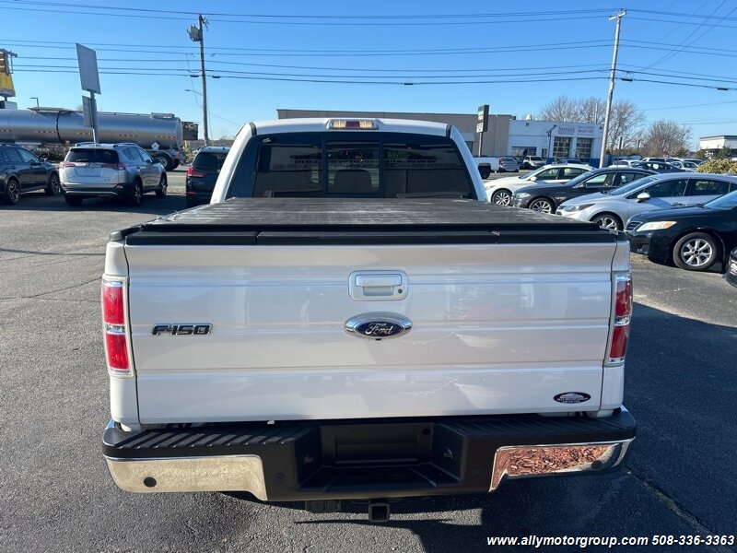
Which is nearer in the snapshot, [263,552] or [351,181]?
[263,552]

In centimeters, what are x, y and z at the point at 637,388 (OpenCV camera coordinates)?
(231, 96, 440)

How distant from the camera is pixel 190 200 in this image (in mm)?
14797

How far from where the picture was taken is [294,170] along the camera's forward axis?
4348 millimetres

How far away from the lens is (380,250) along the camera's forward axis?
6.66ft

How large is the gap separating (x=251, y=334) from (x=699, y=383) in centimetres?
428

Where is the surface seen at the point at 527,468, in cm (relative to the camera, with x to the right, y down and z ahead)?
(67, 81, 216)

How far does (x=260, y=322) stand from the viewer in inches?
79.7

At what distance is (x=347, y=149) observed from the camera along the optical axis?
431 centimetres

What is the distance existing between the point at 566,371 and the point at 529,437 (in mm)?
326

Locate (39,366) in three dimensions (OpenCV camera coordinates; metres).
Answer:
(-3.04, 0.83, 4.72)

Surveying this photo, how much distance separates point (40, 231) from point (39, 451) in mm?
10606

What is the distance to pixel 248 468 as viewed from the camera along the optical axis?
2045 mm

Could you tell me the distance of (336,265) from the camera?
2.03 meters

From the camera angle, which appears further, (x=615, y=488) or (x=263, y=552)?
(x=615, y=488)

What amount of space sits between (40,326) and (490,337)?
5597mm

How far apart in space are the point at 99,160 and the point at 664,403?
16.2 meters

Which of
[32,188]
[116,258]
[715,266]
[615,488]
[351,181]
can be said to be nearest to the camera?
[116,258]

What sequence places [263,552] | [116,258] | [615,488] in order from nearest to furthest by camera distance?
[116,258]
[263,552]
[615,488]

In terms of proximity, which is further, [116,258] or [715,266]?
[715,266]

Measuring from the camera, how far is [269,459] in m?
2.03

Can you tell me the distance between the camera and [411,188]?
4.44m

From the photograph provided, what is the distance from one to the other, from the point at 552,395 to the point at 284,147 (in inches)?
118
